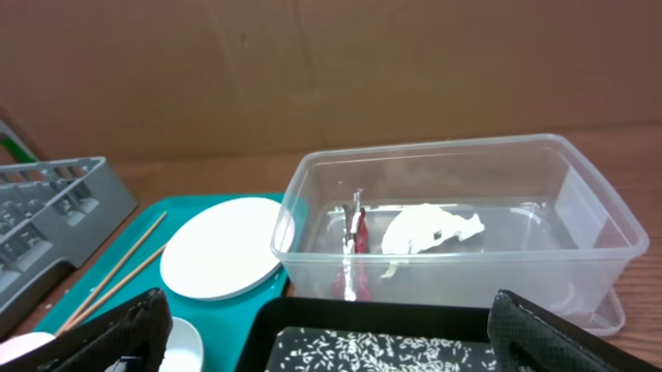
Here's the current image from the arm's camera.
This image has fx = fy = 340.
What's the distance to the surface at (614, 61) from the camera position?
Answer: approximately 496 millimeters
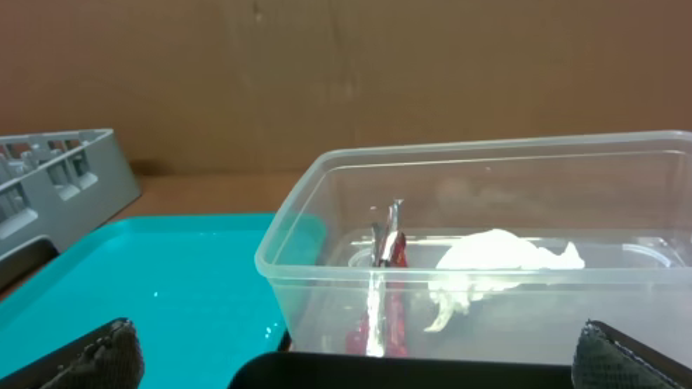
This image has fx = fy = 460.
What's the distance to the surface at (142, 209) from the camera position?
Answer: approximately 647 millimeters
